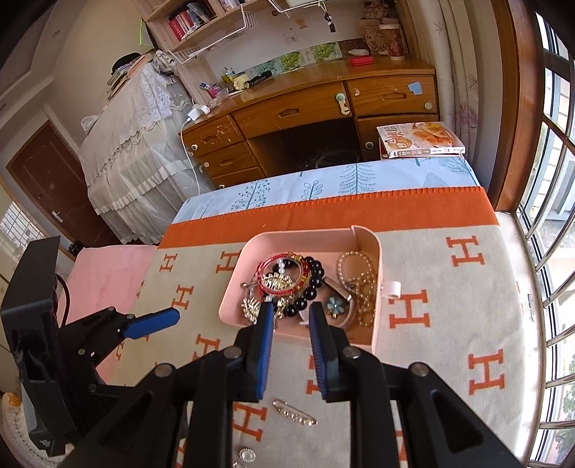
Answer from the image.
[INFO] range to the wooden desk at 308,111 (mm): 804
[INFO] measured depth of the magazine at 420,139 (mm): 535
[INFO] farthest of the pink tray at 230,290 and the small white roll at 392,289: pink tray
[INFO] the gold brooch pin at 295,412/the surface at 193,93 farther from lens: surface at 193,93
[INFO] 3D dist the gold brooch pin at 295,412 to the wooden desk at 308,111 (mm): 912
[INFO] point-to-point distance the magazine at 420,139–the pink tray at 230,290 (mm): 626
[INFO] Euclidean the surface at 280,56–the small white roll at 392,289 (mm): 1382
[INFO] range the surface at 132,111 to the surface at 239,133 (mm): 770
